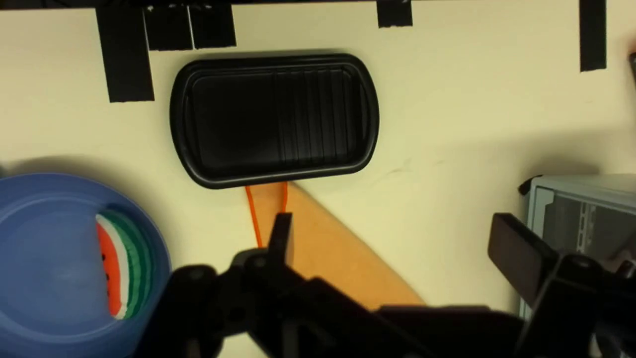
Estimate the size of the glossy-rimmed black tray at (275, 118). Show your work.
Actual size ≈ 26.1 cm
Edge pixels: (170, 126), (378, 116)
Apparent size = √((378 − 170)² + (126 − 116)²) = 208 px
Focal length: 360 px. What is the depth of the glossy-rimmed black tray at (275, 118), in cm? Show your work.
Depth = focal length × actual size ÷ apparent size = 360 × 26.1 ÷ 208 = 45.2 cm
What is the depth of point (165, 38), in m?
0.434
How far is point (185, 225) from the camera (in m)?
0.475
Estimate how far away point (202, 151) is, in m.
0.454
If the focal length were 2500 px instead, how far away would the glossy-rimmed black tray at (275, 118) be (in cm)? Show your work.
Depth = focal length × actual size ÷ apparent size = 2500 × 26.1 ÷ 208 = 313.7 cm
